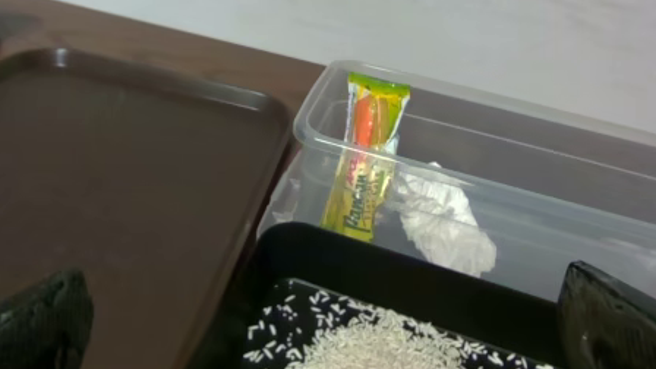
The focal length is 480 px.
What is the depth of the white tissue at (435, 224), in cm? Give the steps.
Actual size: about 4.6 cm
Edge pixels: (411, 239), (469, 205)
Apparent size = sqrt((469 - 411)^2 + (239 - 205)^2) = 67 px
Depth = focal length * actual size / apparent size = 480 * 4.6 / 67 = 33.0 cm
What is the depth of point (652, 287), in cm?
35.1
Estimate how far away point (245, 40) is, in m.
0.625
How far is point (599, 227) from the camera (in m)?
0.325
